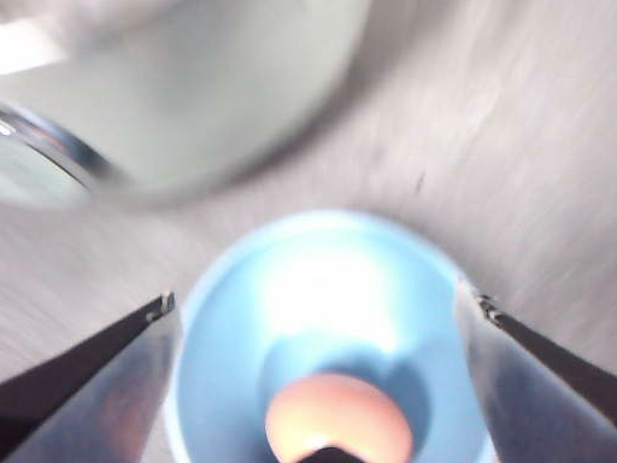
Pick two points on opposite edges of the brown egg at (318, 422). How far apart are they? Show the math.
Physical size ≈ 5.7 cm
Edges: (267, 412), (411, 441)
Size in pixels = √((411 − 267)² + (441 − 412)²) = 147 px
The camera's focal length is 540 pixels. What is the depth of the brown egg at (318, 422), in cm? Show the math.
Depth = focal length × physical size / size in pixels = 540 × 5.7 / 147 = 20.9 cm
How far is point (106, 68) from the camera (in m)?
0.159
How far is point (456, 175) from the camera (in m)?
0.271
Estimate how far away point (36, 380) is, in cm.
8.7
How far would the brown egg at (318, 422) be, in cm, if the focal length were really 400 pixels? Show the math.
Depth = focal length × physical size / size in pixels = 400 × 5.7 / 147 = 15.5 cm
